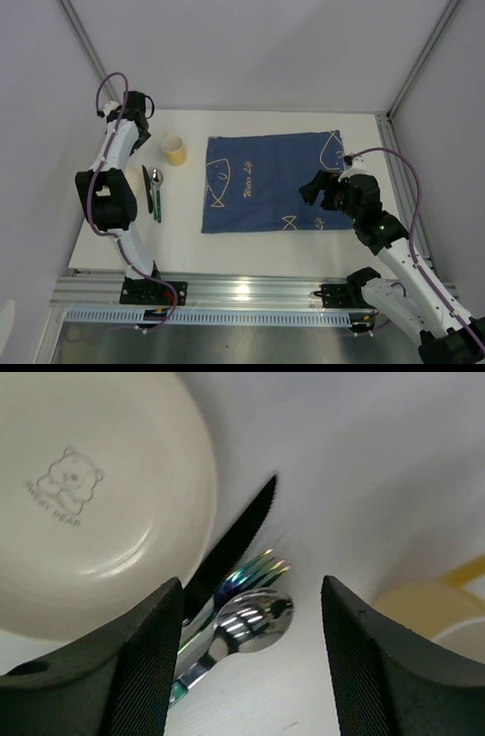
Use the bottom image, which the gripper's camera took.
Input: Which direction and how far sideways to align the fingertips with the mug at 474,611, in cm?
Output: With respect to the gripper tips, the lateral displacement of the mug at 474,611 is 10.3 cm right.
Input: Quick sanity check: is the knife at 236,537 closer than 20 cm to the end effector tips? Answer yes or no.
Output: Yes
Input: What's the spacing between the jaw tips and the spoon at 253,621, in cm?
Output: The separation between the fingertips and the spoon at 253,621 measures 12.7 cm.
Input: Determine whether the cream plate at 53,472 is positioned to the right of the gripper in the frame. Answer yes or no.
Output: No
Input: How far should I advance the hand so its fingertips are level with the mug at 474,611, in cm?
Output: Only counting the approach direction, the mug at 474,611 is forward of the fingertip plane by 1.8 cm.
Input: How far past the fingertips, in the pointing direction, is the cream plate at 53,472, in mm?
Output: Along where the gripper points, the separation between its tips and the cream plate at 53,472 is 128 mm.
